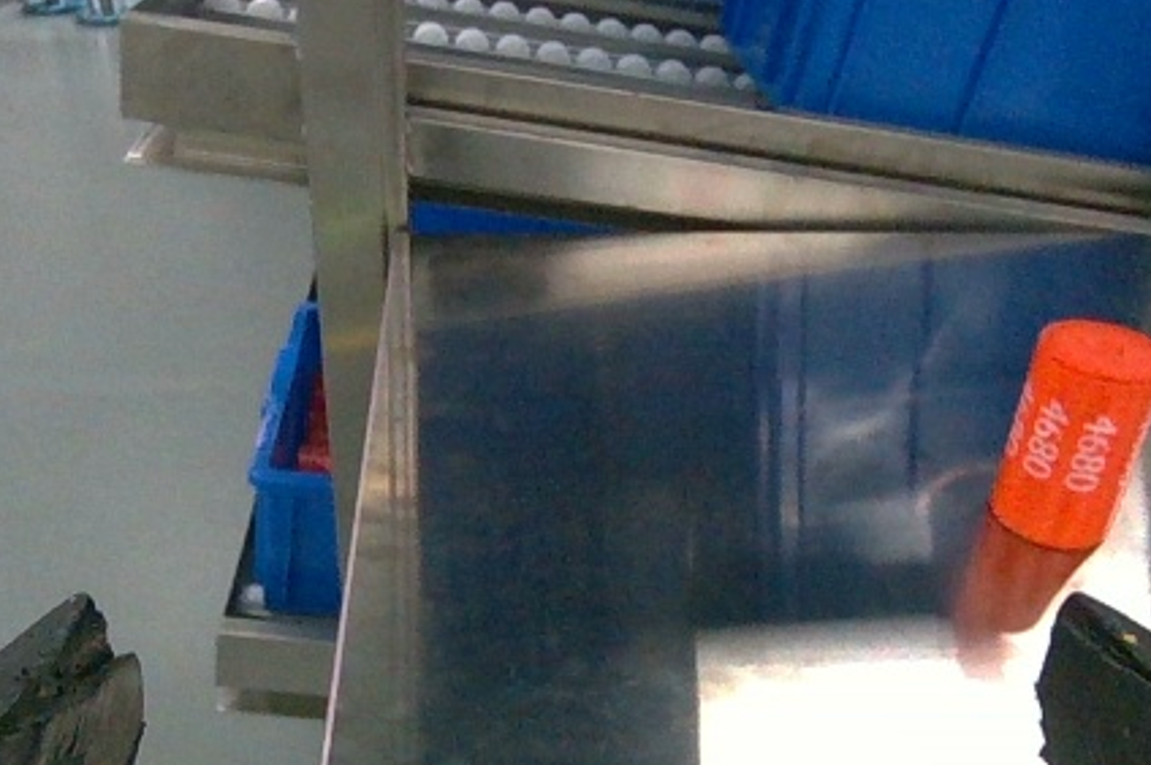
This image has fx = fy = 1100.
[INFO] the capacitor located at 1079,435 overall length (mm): 94
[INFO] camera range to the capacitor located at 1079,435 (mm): 421
